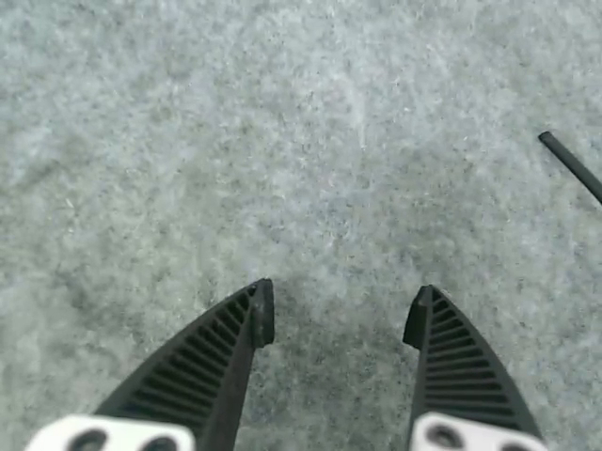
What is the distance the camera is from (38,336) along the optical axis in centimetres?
12.2

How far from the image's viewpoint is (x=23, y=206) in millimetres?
127

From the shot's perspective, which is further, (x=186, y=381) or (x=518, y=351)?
(x=518, y=351)

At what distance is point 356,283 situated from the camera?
0.149 metres

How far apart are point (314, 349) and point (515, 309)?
8.2 centimetres

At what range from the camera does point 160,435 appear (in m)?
0.073

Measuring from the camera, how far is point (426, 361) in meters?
0.096

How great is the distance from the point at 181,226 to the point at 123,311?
0.101 ft

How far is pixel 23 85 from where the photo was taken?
13.2cm

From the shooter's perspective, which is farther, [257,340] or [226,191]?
[226,191]

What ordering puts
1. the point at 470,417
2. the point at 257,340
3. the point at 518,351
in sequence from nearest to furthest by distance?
1. the point at 470,417
2. the point at 257,340
3. the point at 518,351

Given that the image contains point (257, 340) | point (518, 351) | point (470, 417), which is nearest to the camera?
point (470, 417)

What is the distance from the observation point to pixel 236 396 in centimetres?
10.0

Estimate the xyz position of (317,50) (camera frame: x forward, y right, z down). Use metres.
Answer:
(0.161, 0.003, -0.067)

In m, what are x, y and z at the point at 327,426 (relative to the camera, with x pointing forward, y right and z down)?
(0.138, 0.006, 0.065)

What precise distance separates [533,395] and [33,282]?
0.175m

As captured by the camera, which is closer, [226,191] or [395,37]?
[226,191]

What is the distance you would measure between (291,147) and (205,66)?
4.0 centimetres

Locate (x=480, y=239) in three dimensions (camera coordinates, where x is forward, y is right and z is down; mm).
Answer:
(166, 66, 5)

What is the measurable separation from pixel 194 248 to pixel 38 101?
67 mm

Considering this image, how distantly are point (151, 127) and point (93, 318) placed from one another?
6.3 cm

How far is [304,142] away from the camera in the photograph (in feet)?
0.503

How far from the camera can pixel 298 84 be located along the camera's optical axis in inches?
6.16
